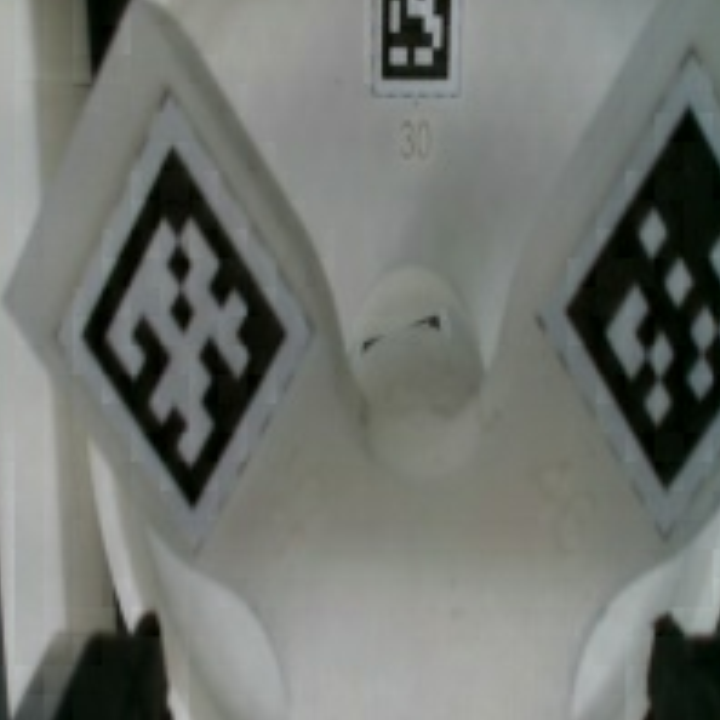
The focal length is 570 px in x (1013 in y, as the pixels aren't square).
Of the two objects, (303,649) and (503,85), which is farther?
(503,85)

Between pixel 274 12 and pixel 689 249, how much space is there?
0.134 metres

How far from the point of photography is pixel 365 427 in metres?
0.077

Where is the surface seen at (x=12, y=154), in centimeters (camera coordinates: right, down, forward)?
(-9.6, -3.2, 16.2)

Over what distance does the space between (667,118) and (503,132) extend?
10.8 centimetres

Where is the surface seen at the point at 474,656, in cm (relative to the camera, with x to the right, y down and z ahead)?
(1.6, 2.3, 7.8)

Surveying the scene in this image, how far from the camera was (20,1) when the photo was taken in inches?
6.21

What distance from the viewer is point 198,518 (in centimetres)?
7.9

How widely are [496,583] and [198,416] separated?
0.042m

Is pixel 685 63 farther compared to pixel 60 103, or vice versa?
pixel 60 103

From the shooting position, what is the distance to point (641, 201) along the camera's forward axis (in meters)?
0.070

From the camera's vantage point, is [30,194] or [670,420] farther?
[30,194]

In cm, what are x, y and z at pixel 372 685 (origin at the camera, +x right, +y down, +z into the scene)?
(0.2, 2.5, 8.0)

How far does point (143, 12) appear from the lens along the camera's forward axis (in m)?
0.072

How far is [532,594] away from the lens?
77mm

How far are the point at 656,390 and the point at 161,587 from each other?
6.65 inches

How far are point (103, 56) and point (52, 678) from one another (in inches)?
5.57

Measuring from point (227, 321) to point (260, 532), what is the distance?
1.7cm

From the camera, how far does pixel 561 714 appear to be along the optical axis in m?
0.079

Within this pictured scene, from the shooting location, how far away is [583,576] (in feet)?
0.250

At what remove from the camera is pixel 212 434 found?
0.077 metres
